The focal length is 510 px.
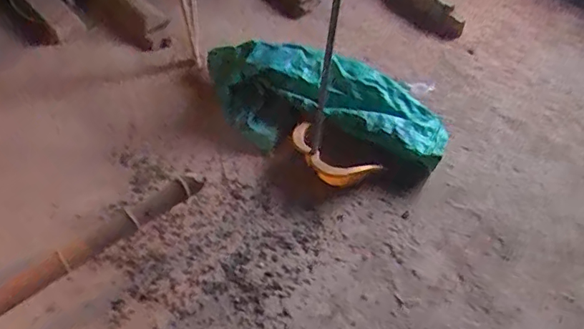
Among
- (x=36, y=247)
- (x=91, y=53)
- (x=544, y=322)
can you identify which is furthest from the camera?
(x=91, y=53)

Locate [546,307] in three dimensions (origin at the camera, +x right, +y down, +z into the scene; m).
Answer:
(0.600, 0.337, 1.193)

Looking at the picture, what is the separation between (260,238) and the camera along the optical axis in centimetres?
130.8

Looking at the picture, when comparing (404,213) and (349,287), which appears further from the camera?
(404,213)

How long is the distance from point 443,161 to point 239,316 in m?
0.736

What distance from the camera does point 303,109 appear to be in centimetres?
147.8

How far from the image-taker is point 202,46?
1.715m

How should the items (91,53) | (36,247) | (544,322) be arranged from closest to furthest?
(544,322) → (36,247) → (91,53)

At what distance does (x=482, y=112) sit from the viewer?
161.4 centimetres

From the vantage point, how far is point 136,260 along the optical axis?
1.257m

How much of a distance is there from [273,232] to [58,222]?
576 mm

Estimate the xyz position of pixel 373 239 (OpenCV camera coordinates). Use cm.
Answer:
(21.5, 19.8, 132.6)

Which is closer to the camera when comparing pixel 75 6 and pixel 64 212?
pixel 64 212

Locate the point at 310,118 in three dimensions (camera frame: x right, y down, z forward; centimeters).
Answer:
(5.5, -13.4, 147.0)

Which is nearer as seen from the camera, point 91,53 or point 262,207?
point 262,207

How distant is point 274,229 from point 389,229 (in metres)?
0.307

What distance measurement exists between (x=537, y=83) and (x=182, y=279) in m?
1.137

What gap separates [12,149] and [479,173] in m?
1.368

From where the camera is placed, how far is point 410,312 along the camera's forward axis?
1194 mm

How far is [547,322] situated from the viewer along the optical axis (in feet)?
3.835

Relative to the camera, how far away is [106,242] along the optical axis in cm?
129.2

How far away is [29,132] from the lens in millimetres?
1554

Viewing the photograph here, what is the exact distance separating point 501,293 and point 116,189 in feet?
3.382
